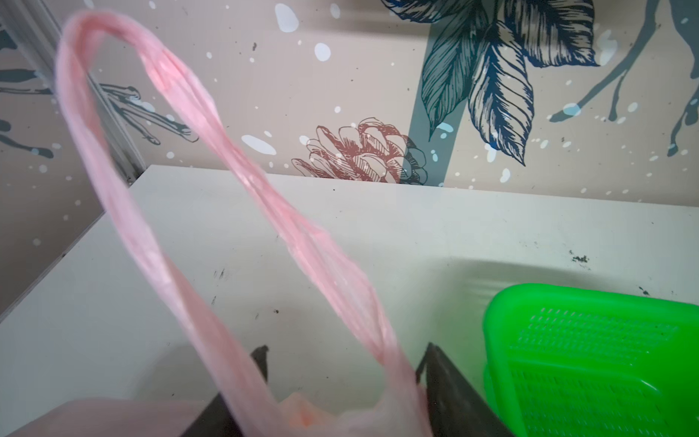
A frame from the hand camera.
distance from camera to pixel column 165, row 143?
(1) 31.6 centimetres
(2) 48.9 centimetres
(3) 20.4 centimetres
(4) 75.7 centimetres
2
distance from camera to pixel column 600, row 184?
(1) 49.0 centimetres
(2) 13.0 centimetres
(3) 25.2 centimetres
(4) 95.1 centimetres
1
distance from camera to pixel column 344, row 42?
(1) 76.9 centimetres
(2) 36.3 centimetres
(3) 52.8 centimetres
2
